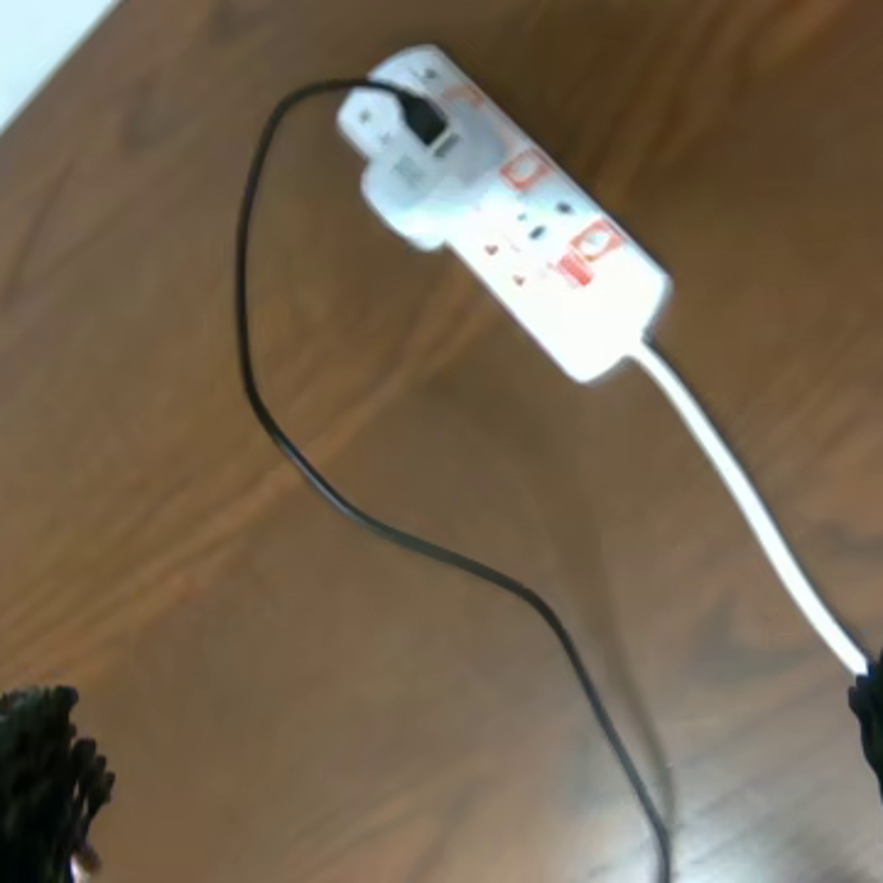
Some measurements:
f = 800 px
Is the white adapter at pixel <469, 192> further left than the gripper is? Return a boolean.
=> False
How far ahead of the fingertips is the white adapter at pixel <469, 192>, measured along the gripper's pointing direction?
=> Still 32.9 cm.
